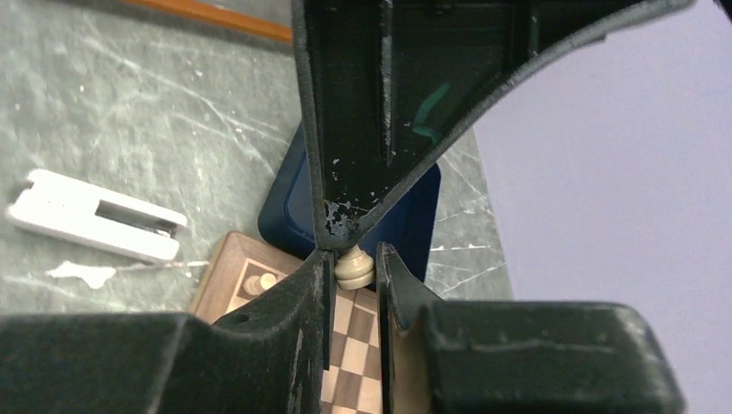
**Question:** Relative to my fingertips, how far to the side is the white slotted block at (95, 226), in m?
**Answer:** Maybe 0.190 meters left.

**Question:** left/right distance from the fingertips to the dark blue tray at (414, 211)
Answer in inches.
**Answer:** Best guess: 2.4 inches right.

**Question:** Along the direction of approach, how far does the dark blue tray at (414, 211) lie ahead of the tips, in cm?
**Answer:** Around 23.3 centimeters to go.

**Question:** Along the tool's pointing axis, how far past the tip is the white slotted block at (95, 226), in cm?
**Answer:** Roughly 7.4 centimeters.

